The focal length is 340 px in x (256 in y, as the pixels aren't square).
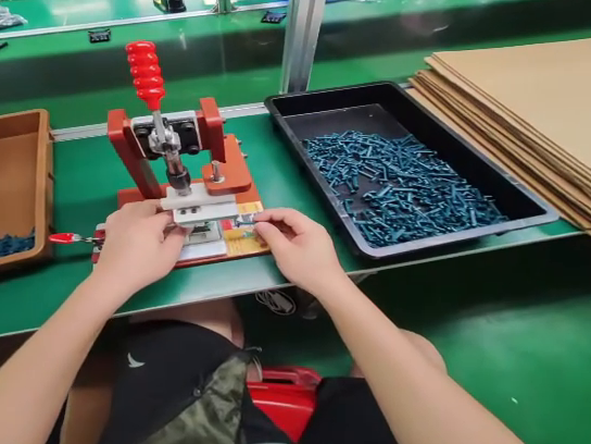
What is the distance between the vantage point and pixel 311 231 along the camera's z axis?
16.45 inches

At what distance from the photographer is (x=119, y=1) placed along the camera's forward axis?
8.145 ft

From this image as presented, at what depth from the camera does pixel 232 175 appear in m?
0.360

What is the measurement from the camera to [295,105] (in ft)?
2.103

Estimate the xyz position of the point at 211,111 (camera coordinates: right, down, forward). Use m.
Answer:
(-0.078, -0.138, 0.299)

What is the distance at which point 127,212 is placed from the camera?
378 millimetres

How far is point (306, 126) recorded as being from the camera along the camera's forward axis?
61.1 cm

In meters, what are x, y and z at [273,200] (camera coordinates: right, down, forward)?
(-0.037, -0.049, 0.596)

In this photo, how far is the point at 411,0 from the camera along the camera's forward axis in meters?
1.133

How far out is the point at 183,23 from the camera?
0.937 metres

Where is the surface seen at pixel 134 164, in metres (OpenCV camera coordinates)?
(-0.172, -0.078, 0.336)

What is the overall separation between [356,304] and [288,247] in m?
0.095

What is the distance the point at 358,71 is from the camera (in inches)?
28.44
